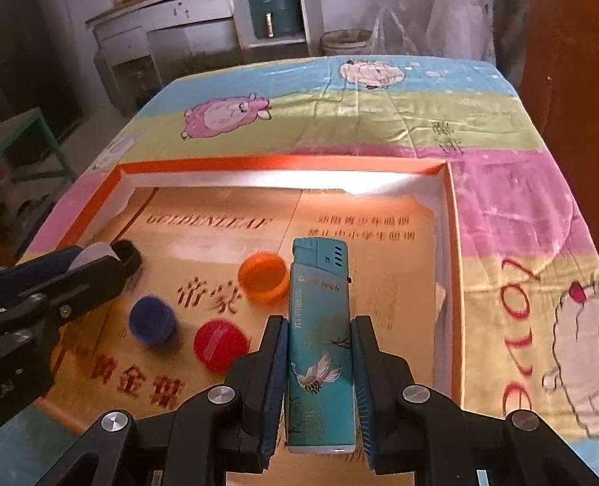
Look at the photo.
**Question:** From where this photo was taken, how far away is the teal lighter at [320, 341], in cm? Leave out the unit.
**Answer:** 11.6

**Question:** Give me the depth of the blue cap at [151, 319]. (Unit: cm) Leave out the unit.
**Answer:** 20.5

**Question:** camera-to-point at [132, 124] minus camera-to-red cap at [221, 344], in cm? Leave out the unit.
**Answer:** 27.2

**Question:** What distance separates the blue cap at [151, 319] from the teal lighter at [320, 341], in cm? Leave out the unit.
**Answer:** 13.3

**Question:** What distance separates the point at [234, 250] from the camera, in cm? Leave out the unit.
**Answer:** 24.8

